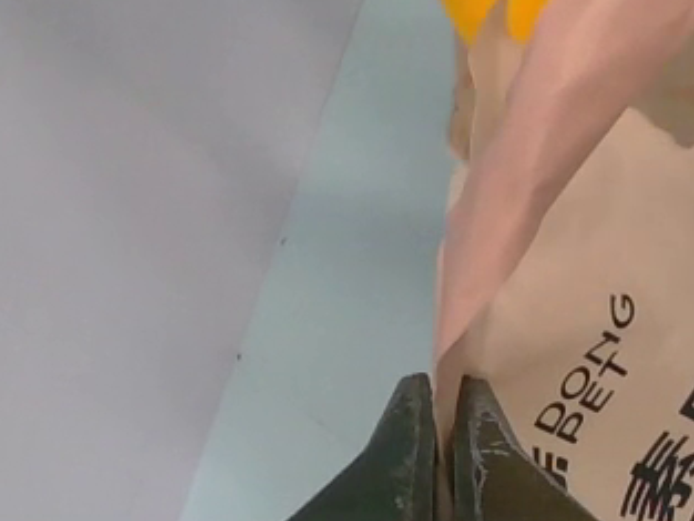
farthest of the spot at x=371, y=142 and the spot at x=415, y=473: the spot at x=371, y=142
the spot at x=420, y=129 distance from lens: 58.0 cm
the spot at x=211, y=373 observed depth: 67.0 cm
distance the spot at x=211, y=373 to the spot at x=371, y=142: 21.2 cm
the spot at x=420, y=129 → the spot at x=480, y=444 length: 48.2 cm
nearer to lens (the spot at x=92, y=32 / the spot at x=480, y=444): the spot at x=480, y=444
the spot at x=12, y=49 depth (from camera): 54.1 cm
